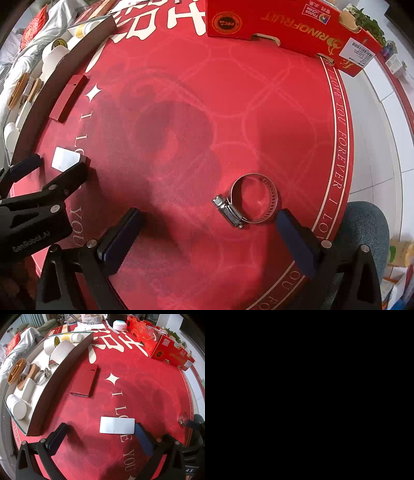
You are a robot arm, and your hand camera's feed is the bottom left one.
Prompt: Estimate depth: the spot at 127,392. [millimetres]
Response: About 129 mm.

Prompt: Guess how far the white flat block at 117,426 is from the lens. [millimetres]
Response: About 107 mm.

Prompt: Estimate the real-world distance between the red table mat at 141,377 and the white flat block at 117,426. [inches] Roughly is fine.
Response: About 4 in.

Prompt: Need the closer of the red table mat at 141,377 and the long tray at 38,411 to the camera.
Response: The long tray.

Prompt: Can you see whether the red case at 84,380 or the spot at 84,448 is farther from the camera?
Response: The red case at 84,380.

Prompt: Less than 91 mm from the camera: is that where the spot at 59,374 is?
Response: No.

